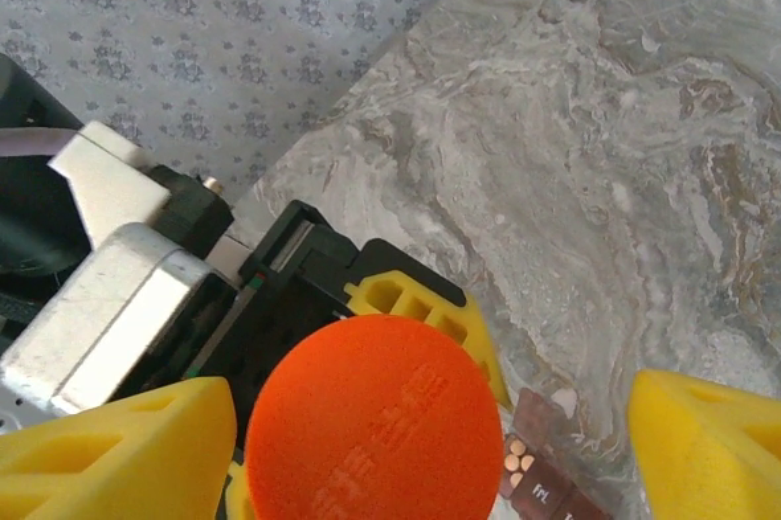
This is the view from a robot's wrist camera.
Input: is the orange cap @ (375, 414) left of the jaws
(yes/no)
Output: yes
